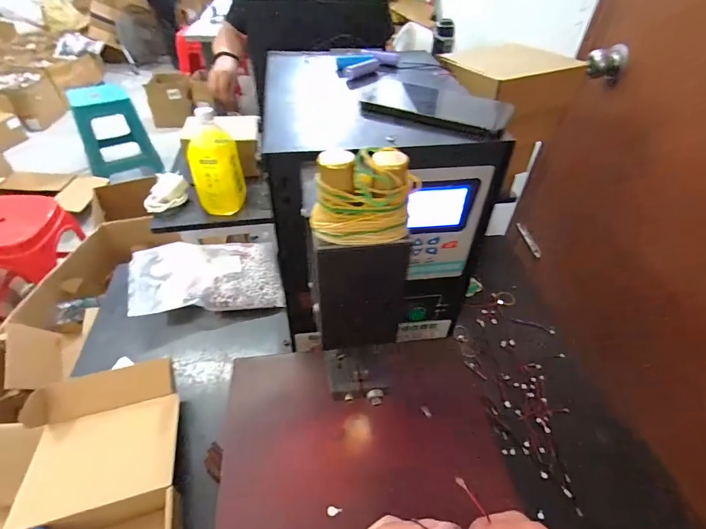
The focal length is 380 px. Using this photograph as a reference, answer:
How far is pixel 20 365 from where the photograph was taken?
90.0 cm

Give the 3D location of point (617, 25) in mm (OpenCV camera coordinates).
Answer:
(530, -481, 770)

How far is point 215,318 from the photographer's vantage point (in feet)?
2.29

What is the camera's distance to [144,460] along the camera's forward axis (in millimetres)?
458

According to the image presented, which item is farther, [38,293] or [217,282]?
[38,293]

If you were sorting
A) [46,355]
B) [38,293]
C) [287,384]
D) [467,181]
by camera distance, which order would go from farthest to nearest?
[38,293], [46,355], [287,384], [467,181]

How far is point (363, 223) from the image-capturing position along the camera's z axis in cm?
24.4

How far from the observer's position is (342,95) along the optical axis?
1.385 feet

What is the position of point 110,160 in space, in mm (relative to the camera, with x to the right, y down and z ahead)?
(-1448, -620, 2293)

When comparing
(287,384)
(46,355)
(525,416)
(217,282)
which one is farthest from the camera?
(46,355)

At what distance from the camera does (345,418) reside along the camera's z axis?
0.41m

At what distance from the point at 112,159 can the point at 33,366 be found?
1757mm

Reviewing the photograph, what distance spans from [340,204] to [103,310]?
2.082ft

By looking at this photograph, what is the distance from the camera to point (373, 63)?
457mm

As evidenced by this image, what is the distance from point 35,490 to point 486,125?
0.62 m

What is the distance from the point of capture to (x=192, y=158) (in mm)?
729

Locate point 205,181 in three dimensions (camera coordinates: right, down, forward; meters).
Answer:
(-0.290, -0.163, 0.753)

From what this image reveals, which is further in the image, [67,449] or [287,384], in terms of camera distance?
[67,449]

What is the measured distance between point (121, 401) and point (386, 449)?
1.224 ft

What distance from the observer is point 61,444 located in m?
0.48

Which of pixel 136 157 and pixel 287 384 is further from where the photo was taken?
pixel 136 157

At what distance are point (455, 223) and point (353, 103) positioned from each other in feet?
0.55

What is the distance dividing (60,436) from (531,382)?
2.151ft
